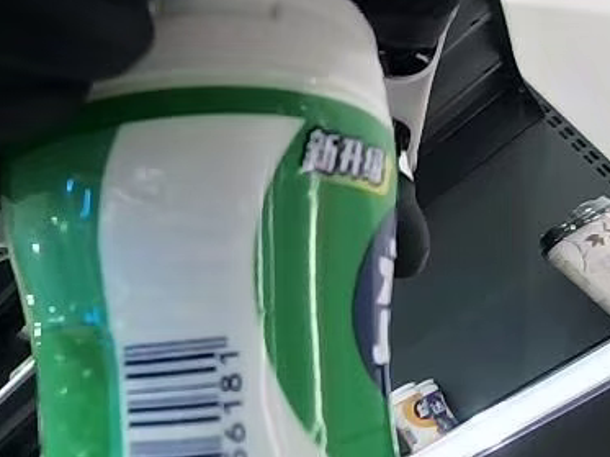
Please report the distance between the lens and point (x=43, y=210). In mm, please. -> It's 63 millimetres away.
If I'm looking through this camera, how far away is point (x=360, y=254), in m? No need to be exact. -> That's 0.07 metres.
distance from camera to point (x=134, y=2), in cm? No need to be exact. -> 6 centimetres or so.
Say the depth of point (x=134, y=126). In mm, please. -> Looks like 63 millimetres.
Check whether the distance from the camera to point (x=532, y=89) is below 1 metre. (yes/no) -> Yes
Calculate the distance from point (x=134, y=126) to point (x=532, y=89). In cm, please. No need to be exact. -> Just about 79 centimetres.
